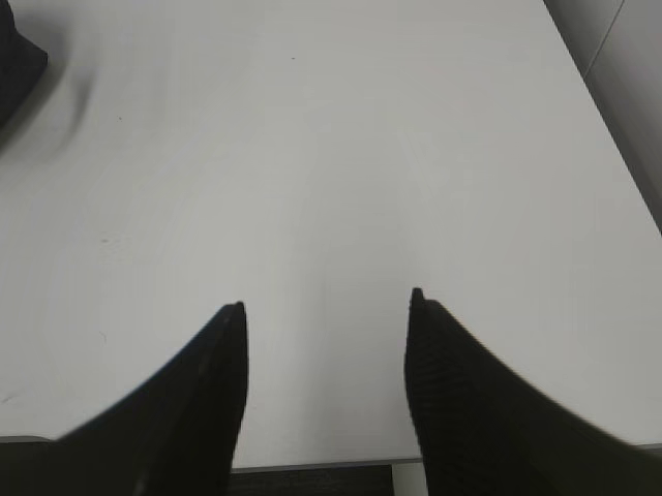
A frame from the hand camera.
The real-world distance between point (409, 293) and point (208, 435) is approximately 11.4 inches.
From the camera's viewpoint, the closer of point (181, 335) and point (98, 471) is point (98, 471).
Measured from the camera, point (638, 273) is 14.7 inches away.
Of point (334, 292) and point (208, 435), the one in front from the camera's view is point (208, 435).
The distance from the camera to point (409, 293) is 14.4 inches.
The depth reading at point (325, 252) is 15.2 inches.
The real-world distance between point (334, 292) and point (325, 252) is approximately 1.4 inches.
